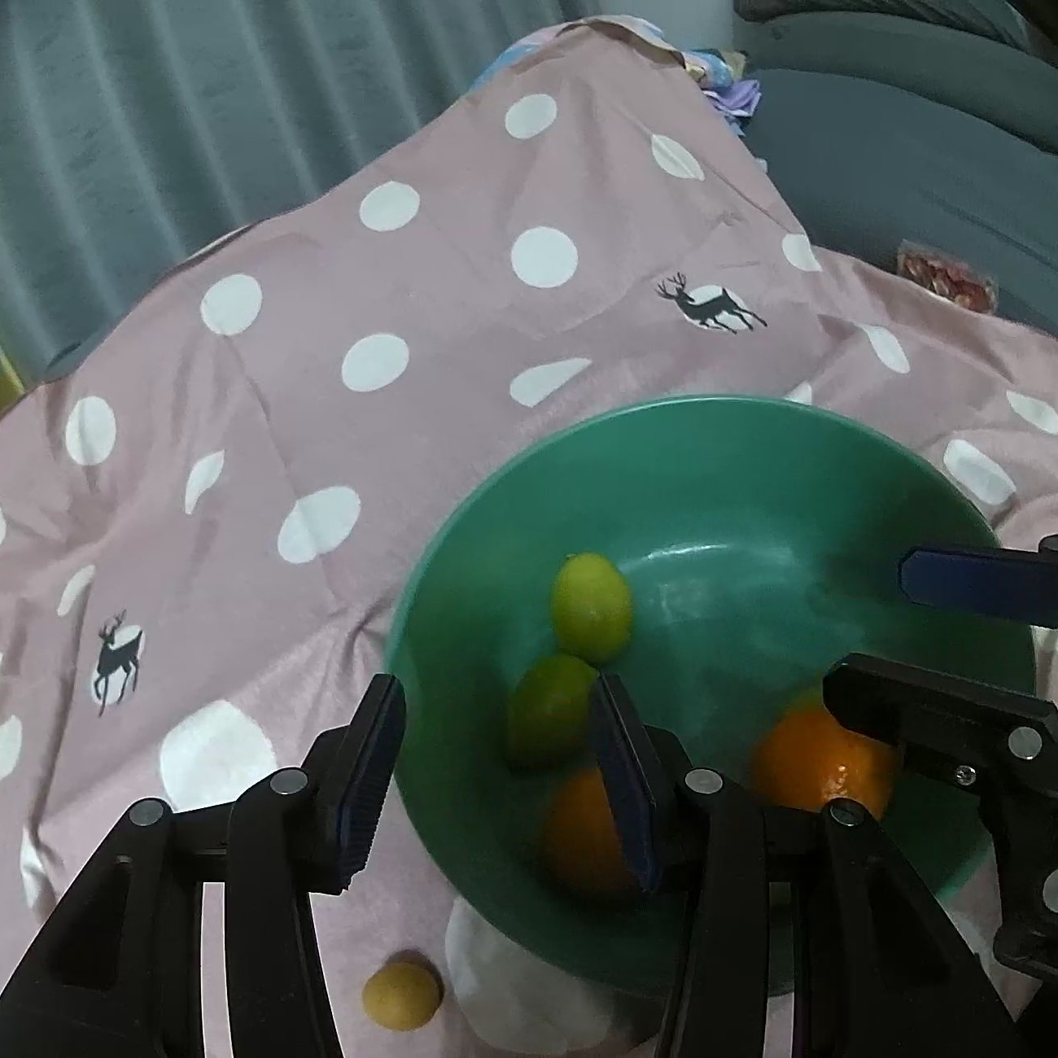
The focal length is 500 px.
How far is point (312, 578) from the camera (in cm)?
29.6
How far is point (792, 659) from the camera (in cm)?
18.3
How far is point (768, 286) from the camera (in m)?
0.400
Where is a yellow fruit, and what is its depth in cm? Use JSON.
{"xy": [588, 596], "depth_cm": 20.2}
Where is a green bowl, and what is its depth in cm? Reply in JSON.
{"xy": [755, 526], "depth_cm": 21.2}
